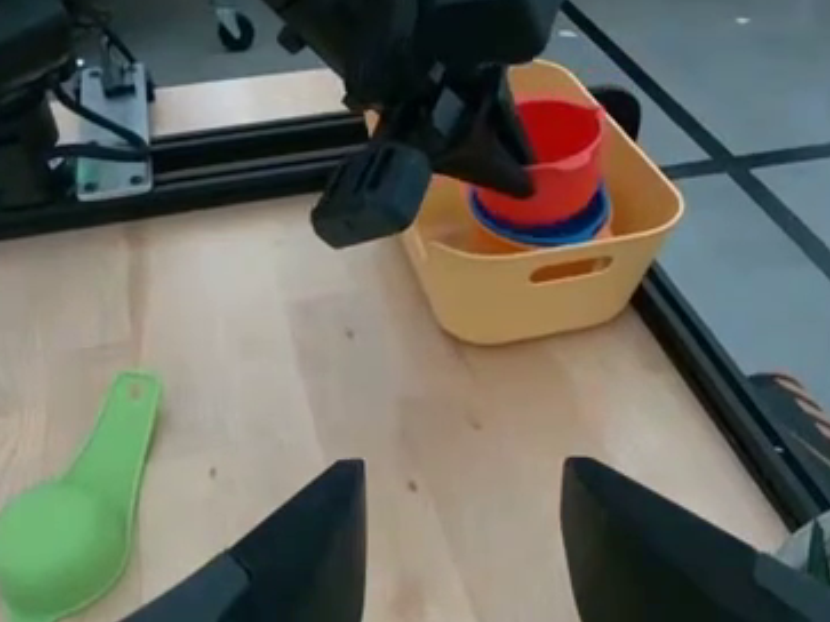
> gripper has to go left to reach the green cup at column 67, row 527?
Yes.
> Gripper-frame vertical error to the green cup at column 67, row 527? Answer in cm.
Down 12.2 centimetres.
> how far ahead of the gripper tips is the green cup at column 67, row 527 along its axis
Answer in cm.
17.6 centimetres.
